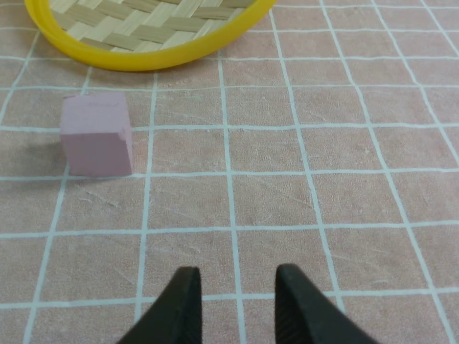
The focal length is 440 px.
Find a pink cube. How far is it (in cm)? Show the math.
Position in the image: (95, 127)
Edge pixels: (94, 94), (97, 176)
Size in the image = sqrt((97 - 94)^2 + (176 - 94)^2) = 82 px
Actual size ≈ 4.8 cm
Distance from the camera = focal length * actual size / size in the image = 440 * 4.8 / 82 = 25.8 cm
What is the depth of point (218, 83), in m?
0.323
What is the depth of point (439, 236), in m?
0.241
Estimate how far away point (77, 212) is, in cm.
24.5
